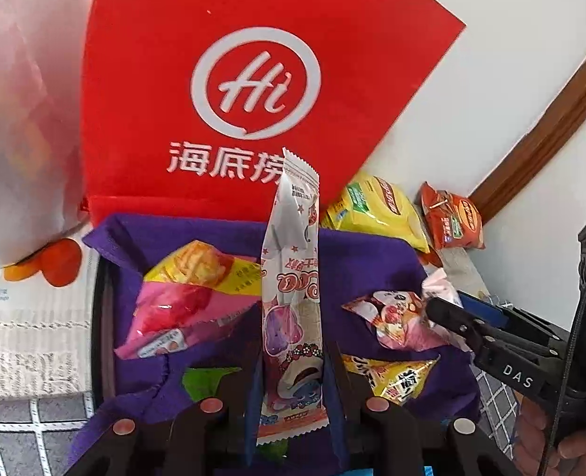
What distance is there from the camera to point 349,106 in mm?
196

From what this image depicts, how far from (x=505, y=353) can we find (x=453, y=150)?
417 millimetres

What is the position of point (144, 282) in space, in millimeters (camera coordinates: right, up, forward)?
(-93, -26, 163)

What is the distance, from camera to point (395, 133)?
37.8 cm

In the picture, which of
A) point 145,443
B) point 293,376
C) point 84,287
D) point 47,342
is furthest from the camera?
point 84,287

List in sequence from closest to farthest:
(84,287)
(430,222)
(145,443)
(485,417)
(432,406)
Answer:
(145,443), (84,287), (432,406), (485,417), (430,222)

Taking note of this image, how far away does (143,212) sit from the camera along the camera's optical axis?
215mm

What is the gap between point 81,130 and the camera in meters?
0.145

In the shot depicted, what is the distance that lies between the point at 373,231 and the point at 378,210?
1.19 inches

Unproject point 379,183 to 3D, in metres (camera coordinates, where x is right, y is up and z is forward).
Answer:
(0.120, 0.079, 0.392)

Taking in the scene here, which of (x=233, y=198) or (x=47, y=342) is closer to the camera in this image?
(x=47, y=342)

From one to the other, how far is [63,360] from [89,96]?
17.7cm

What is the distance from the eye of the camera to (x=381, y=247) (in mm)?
326

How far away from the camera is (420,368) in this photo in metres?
0.189

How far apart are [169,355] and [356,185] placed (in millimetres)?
282

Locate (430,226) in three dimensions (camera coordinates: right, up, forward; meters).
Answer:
(0.240, 0.026, 0.469)

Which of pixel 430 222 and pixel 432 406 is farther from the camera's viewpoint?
pixel 430 222

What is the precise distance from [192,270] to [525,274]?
65.2cm

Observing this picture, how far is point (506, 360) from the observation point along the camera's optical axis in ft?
0.391

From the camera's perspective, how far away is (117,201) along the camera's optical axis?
0.200 m

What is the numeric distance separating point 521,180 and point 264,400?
0.663 meters

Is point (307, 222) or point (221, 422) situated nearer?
point (221, 422)

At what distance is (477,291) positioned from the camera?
0.428 meters
